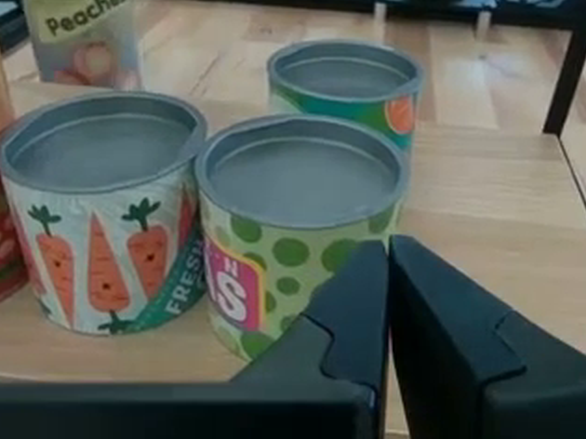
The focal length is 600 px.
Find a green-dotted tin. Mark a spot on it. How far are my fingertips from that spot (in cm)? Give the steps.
Where the fingertips would meet: pixel (383, 264), depth ≈ 11.0 cm
Green-dotted tin: pixel (304, 177), depth ≈ 20.1 cm
Ahead = object depth - fingertip depth = 20.1 - 11.0 = 9.1 cm
Right of the fingertips ≈ -1.8 cm
Down from the fingertips ≈ -1.3 cm
Total distance = sqrt(ahead^2 + right^2 + down^2) = sqrt(9.1^2 + (-1.8)^2 + (-1.3)^2) = 9.4 cm
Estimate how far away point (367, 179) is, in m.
0.198
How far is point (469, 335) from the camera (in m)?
0.068
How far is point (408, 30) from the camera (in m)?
0.604
